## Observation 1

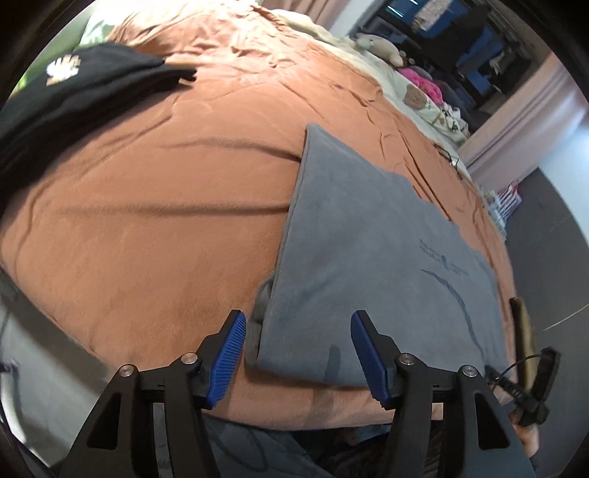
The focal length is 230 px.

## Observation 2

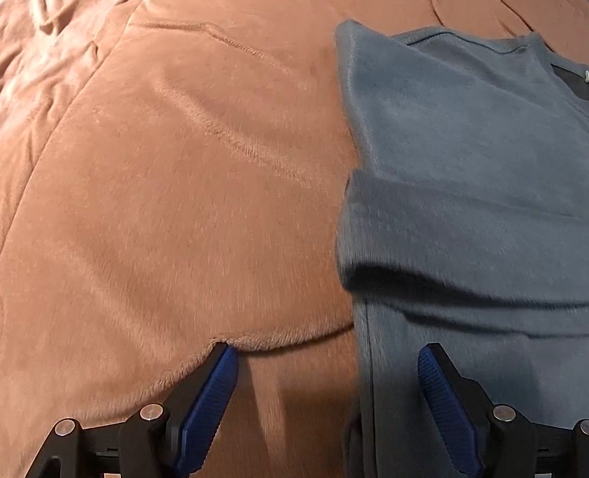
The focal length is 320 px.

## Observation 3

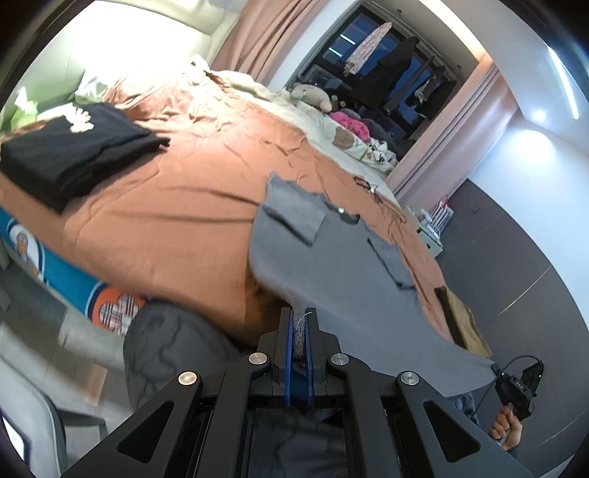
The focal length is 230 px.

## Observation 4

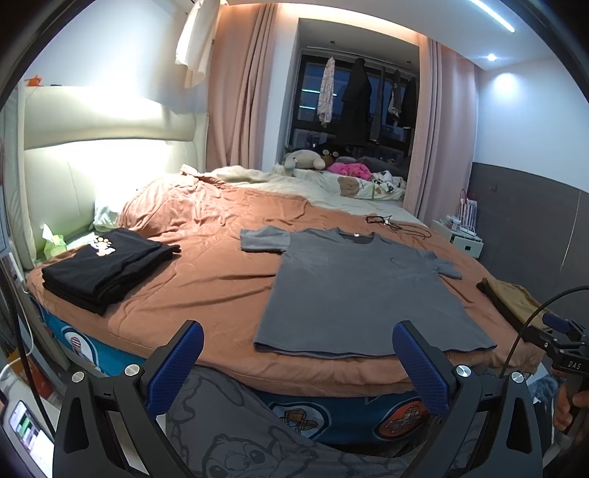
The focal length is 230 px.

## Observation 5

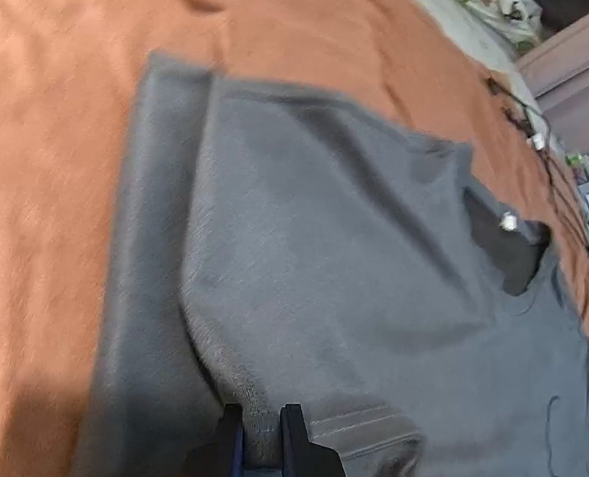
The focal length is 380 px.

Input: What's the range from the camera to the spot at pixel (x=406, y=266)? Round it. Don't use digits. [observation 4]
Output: seventy-three centimetres
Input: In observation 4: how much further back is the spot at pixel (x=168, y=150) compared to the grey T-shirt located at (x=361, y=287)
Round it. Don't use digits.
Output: sixty-five centimetres
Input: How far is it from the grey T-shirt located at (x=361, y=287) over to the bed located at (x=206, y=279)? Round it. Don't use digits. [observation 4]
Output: thirty-eight centimetres
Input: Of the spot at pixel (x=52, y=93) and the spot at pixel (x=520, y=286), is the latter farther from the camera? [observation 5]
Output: yes
